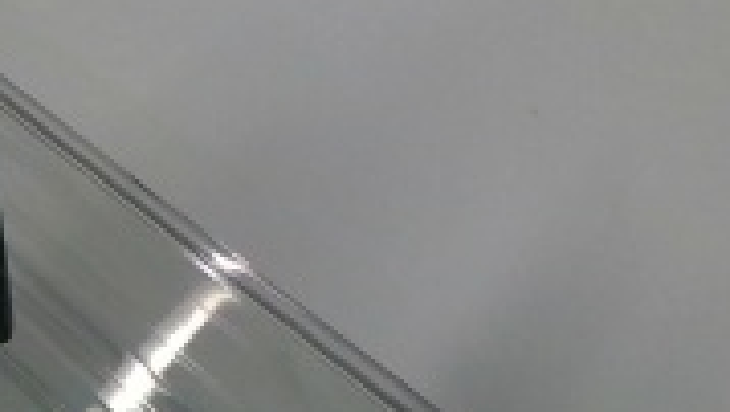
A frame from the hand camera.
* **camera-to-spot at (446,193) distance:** 0.203 metres
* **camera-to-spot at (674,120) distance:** 0.217 metres
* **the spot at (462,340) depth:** 0.185 metres
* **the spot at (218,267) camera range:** 0.187 metres
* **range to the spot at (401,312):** 0.188 metres
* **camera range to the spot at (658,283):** 0.194 metres
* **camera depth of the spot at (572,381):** 0.182 metres
